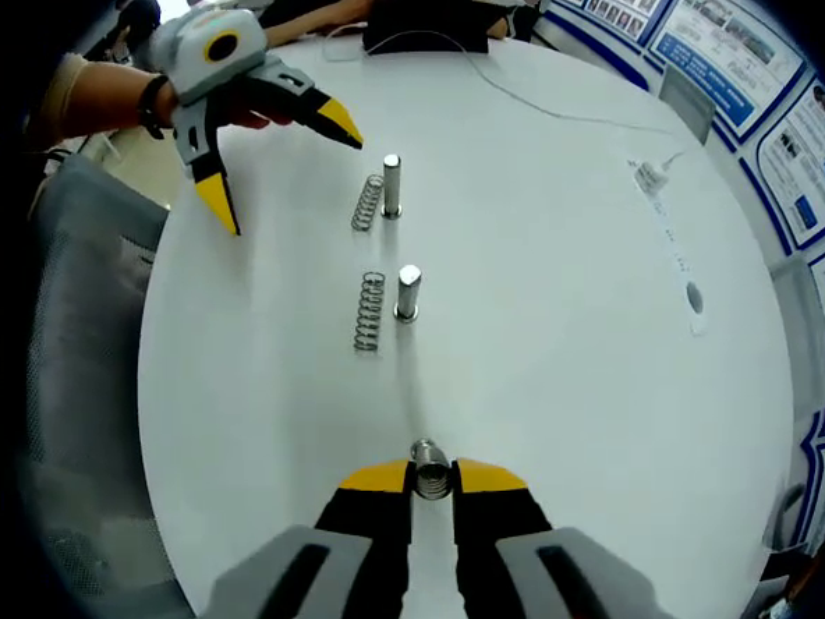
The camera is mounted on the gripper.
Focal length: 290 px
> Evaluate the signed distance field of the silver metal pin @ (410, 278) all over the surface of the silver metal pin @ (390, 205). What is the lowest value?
2.9 inches
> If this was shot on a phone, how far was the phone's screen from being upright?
70 degrees
